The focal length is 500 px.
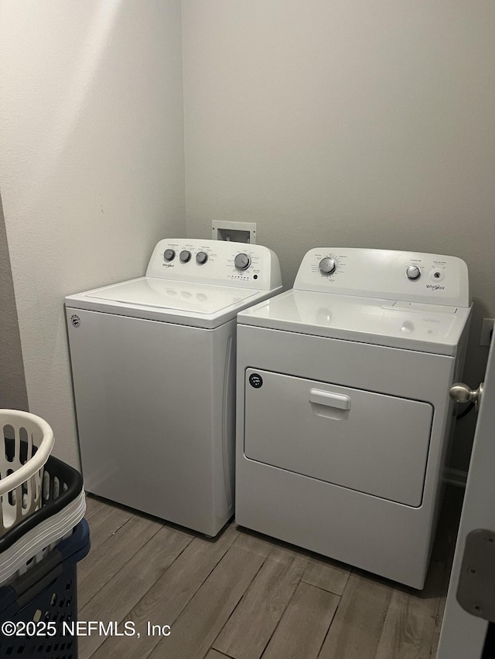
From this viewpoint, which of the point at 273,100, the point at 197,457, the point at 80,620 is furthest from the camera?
the point at 273,100

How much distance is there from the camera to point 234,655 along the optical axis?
4.22 feet

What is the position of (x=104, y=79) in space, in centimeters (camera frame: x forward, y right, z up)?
(175, -51, 88)

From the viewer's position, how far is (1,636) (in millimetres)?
875

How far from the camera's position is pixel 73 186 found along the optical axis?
1686 millimetres

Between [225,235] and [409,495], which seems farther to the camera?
[225,235]

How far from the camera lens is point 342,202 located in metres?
1.98

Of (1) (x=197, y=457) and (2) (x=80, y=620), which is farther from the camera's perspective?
(1) (x=197, y=457)

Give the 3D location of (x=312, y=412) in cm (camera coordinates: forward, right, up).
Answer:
(149, 20, -25)

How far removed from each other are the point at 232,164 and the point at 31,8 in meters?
0.93

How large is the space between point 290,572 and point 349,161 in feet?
4.90

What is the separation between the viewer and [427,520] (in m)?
1.40

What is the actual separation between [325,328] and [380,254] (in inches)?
21.4

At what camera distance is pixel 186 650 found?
4.26 feet

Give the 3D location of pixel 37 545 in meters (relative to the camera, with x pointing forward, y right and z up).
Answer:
(0.93, -0.40, -0.41)

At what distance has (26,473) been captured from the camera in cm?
90

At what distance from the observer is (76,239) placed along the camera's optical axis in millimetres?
1729

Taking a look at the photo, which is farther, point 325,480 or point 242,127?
point 242,127

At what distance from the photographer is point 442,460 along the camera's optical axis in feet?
4.65

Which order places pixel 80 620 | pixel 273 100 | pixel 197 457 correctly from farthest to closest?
pixel 273 100 > pixel 197 457 > pixel 80 620

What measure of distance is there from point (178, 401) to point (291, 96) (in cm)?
128

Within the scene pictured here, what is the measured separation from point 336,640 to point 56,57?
6.24 ft

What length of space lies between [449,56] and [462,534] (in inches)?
67.8
